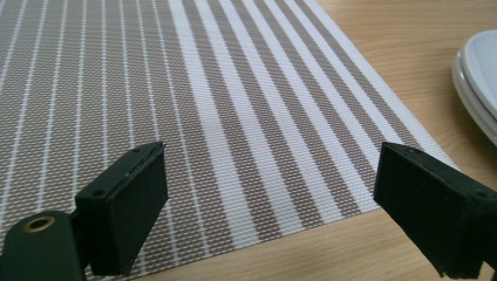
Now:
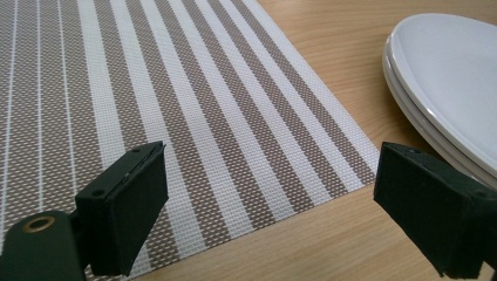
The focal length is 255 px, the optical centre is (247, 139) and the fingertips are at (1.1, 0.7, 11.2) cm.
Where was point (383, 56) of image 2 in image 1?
[454, 68]
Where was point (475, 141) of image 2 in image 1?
out of view
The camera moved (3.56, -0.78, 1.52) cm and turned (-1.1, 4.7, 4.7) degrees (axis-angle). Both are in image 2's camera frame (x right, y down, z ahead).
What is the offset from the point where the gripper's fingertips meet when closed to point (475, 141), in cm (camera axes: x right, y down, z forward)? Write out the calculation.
Match in image 1: out of view, so can't triangulate
Depth by eye ≈ 16.1 cm
Right of the camera ≈ 14.6 cm
Down from the camera ≈ 0.1 cm
From the fingertips = (right, down, depth) - fingertips = (14.6, 0.1, 16.1) - (1.1, 0.7, 11.2) = (13.5, -0.6, 4.9) cm
If I closed now, would that point be between the fingertips? no
